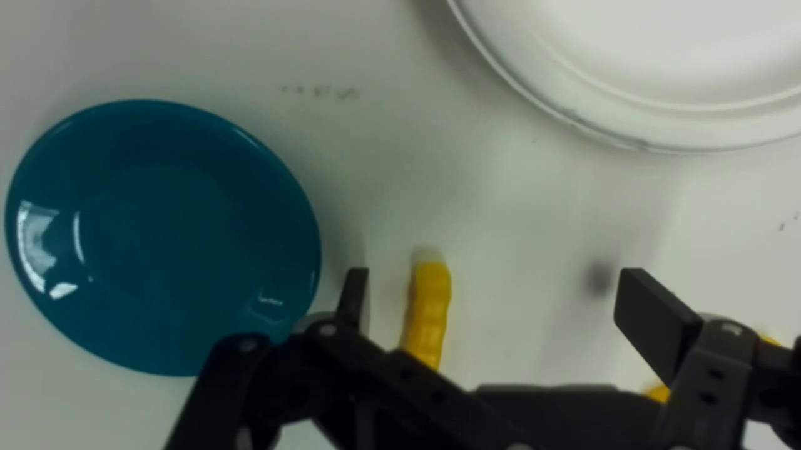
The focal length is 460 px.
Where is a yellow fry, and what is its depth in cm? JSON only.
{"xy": [430, 300], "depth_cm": 16.1}
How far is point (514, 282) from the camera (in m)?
0.170
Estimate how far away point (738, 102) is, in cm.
13.9
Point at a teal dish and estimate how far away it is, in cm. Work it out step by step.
Position in the image: (162, 237)
Opposite edges: (26, 291), (293, 175)
Size in pixels = sqrt((293 - 26)^2 + (291 - 175)^2) = 291 px
Actual size ≈ 9.7 cm
Distance = focal length * actual size / size in pixels = 460 * 9.7 / 291 = 15.3 cm
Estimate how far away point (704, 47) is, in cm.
14.3
